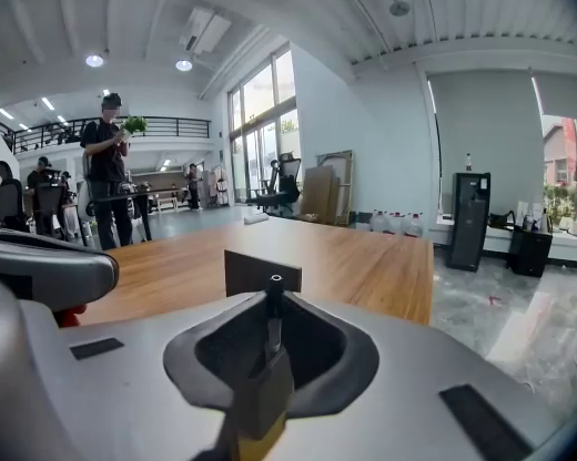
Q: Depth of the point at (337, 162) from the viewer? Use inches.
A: 102.4 in
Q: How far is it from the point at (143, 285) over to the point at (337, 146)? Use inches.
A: 117.1 in
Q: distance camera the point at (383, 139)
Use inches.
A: 81.8 in
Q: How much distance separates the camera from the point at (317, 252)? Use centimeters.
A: 56.1 cm
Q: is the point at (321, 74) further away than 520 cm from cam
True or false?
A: false
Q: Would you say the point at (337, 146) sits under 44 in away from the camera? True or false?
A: false
